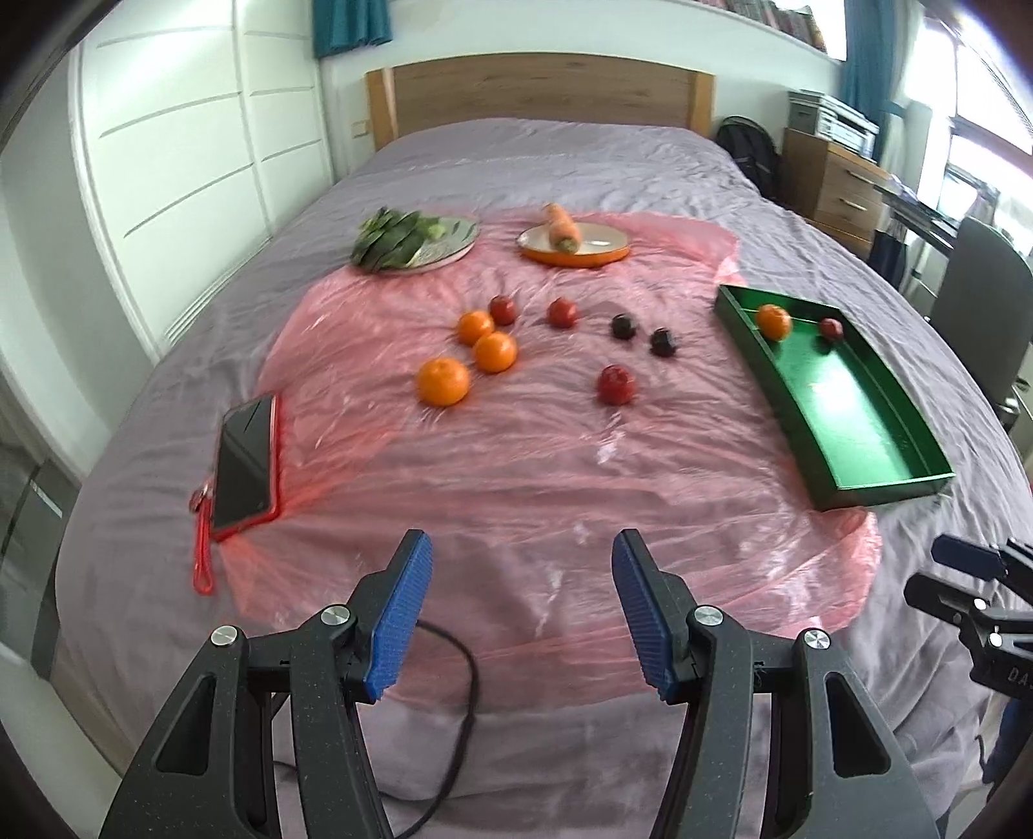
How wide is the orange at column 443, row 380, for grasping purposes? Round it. 2 inches.
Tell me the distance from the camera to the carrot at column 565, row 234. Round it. 20 inches.
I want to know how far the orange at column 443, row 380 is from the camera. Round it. 13 inches.
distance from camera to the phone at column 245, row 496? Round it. 11 inches.
